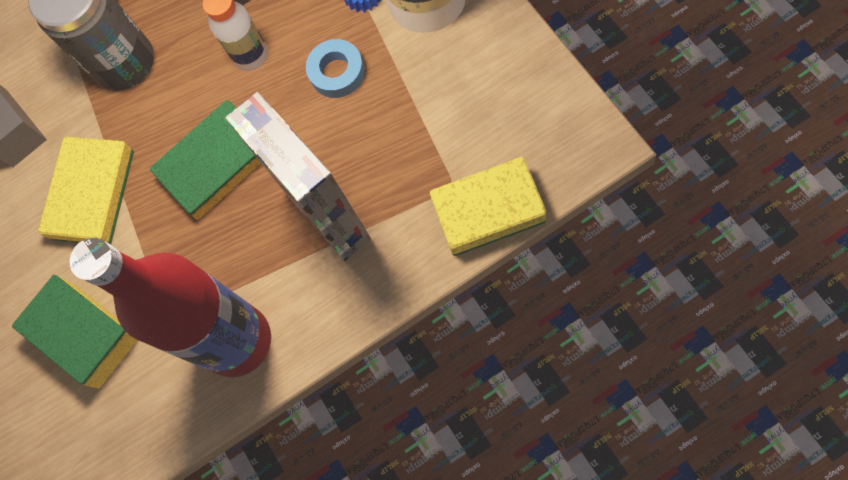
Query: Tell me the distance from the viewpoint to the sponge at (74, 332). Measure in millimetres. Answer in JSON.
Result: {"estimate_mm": 871}
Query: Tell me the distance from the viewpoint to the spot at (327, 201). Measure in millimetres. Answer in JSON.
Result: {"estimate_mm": 762}
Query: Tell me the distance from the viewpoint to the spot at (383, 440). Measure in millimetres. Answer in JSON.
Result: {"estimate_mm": 1721}
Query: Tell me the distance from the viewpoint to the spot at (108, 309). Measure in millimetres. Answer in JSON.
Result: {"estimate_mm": 915}
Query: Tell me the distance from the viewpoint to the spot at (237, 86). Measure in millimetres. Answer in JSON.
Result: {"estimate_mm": 974}
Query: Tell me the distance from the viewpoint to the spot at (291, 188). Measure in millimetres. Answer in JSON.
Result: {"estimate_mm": 726}
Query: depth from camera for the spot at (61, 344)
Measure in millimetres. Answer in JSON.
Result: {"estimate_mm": 869}
